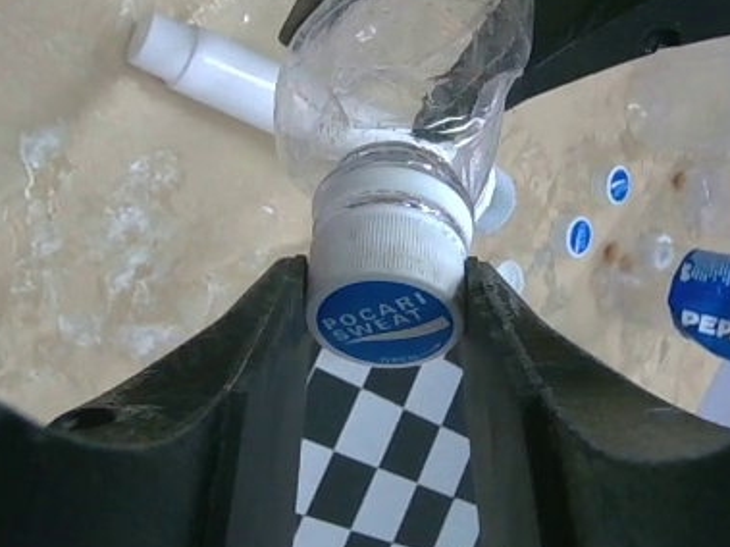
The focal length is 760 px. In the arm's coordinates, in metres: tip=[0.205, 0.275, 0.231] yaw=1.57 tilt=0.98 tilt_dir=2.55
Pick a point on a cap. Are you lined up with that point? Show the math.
Cap: at (391, 228)
Where the gripper would land if it went straight down: (51, 183)
Error right in the picture: about -0.009 m (measured parallel to the ground, though from here the point appears right of the landing spot)
Error up in the picture: about 0.013 m (measured parallel to the ground, though from here the point appears below the landing spot)
Picture right, in the arm's axes = (cos(yaw), sin(yaw)) = (cos(1.57), sin(1.57)) = (0.001, 1.000)
Picture up, in the arm's axes = (-sin(yaw), cos(yaw)) = (-1.000, 0.001)
Move = error right * picture right + error up * picture up = -0.009 * (0.001, 1.000) + 0.013 * (-1.000, 0.001) = (-0.013, -0.009) m
New position = tip + move = (0.205, 0.275) + (-0.013, -0.009) = (0.192, 0.266) m
Length of the move = sqrt((-0.013)^2 + (-0.009)^2) = 0.016 m
Lined up (within 0.02 m)? 0.016 < 0.02, so yes
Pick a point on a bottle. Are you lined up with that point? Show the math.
Bottle: at (397, 78)
Where the gripper would land if it went straight down: (51, 183)
Error right in the picture: about 0.009 m
Error up in the picture: about 0.039 m
Picture right, in the arm's axes = (cos(yaw), sin(yaw)) = (cos(1.57), sin(1.57)) = (0.001, 1.000)
Picture up, in the arm's axes = (-sin(yaw), cos(yaw)) = (-1.000, 0.001)
Move = error right * picture right + error up * picture up = 0.009 * (0.001, 1.000) + 0.039 * (-1.000, 0.001) = (-0.039, 0.009) m
New position = tip + move = (0.205, 0.275) + (-0.039, 0.009) = (0.166, 0.284) m
Length of the move = sqrt((-0.039)^2 + 0.009^2) = 0.040 m
Lined up (within 0.02 m)? 0.040 >= 0.02, so no
